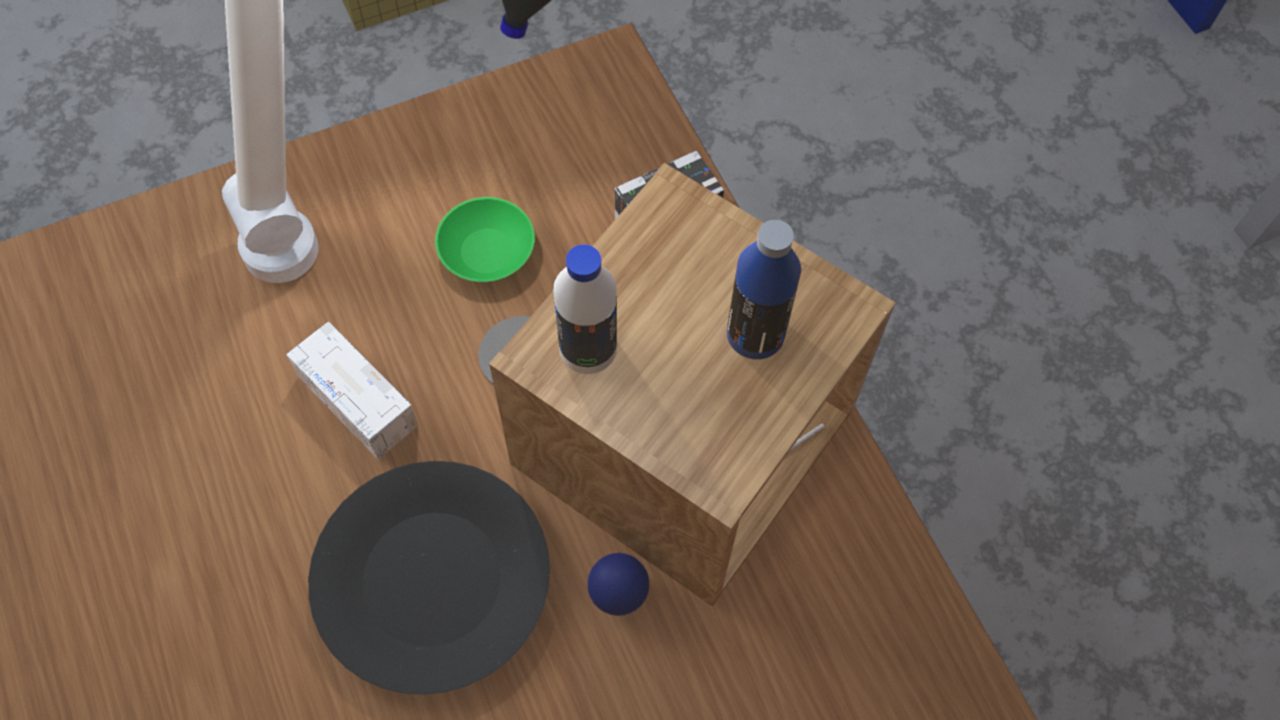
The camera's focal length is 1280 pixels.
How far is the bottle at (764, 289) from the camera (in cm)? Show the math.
Real size ≈ 5.5 cm
Endpoints: (734, 284), (795, 294)
Size in the image = √((795 − 734)² + (294 − 284)²) = 62 px
Distance = focal length × real size ÷ size in the image = 1280 × 5.5 ÷ 62 = 113.5 cm
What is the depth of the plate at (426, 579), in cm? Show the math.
Real size ≈ 25.9 cm
Endpoints: (342, 664), (515, 491)
Size in the image = √((515 − 342)² + (664 − 491)²) = 245 px
Distance = focal length × real size ÷ size in the image = 1280 × 25.9 ÷ 245 = 135.3 cm
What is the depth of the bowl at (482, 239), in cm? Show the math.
Real size ≈ 12.0 cm
Endpoints: (435, 239), (533, 239)
Size in the image = 533 − 435 = 98 px
Distance = focal length × real size ÷ size in the image = 1280 × 12.0 ÷ 98 = 156.7 cm
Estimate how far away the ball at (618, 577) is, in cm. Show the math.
Real size ≈ 6.4 cm
Endpoints: (618, 553), (618, 615)
Size in the image = 615 − 553 = 62 px
Distance = focal length × real size ÷ size in the image = 1280 × 6.4 ÷ 62 = 132.1 cm
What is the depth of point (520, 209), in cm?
157.5
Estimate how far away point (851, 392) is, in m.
1.427
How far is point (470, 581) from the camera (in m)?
1.394
